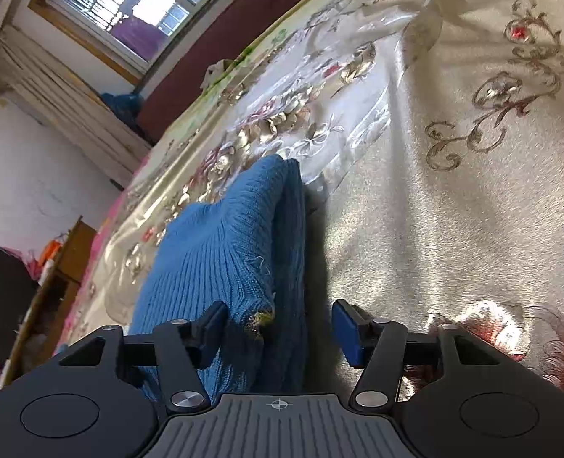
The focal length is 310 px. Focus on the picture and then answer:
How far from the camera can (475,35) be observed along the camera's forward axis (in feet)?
0.600

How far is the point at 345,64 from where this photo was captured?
1.050 ft

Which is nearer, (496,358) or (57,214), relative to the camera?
(496,358)

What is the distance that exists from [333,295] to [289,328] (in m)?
0.045

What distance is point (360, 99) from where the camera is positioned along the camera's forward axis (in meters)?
0.250

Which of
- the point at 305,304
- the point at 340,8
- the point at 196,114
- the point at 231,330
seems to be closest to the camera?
the point at 231,330

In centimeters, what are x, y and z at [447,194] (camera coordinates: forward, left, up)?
(13.5, -7.9, 1.7)

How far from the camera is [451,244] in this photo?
122 mm

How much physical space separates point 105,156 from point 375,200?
101.67 inches

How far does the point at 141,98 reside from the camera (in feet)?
7.195

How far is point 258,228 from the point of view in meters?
0.161

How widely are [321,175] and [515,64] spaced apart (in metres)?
0.169

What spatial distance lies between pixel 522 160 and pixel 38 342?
167.9 cm

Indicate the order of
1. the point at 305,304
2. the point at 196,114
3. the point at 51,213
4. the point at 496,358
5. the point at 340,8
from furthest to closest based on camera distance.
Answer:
1. the point at 51,213
2. the point at 196,114
3. the point at 340,8
4. the point at 305,304
5. the point at 496,358

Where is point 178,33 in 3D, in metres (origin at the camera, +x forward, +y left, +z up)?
(1.893, 0.761, 1.440)

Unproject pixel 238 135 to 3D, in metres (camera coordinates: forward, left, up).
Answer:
(0.433, 0.062, 0.133)

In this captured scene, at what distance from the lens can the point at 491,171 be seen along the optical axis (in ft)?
0.400

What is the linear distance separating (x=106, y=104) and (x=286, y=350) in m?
2.649

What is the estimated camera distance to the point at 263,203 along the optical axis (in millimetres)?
172

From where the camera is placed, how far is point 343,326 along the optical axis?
0.104 m

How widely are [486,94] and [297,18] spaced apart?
85.9cm

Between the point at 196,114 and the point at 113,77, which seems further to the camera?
the point at 113,77

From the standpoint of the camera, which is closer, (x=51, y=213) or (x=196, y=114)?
(x=196, y=114)
